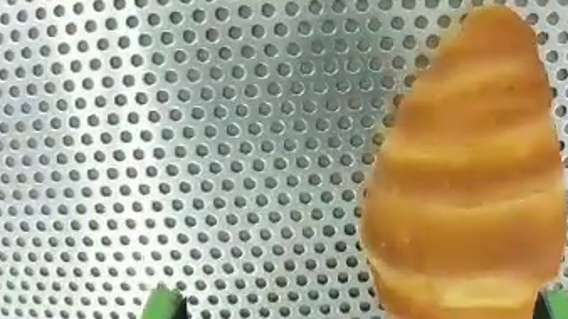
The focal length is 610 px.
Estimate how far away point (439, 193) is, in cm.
18.5
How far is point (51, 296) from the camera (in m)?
0.23
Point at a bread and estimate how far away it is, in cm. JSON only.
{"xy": [464, 212], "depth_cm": 18.2}
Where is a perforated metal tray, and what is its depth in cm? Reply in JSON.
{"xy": [120, 52], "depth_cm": 20.6}
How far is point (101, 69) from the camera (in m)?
0.21
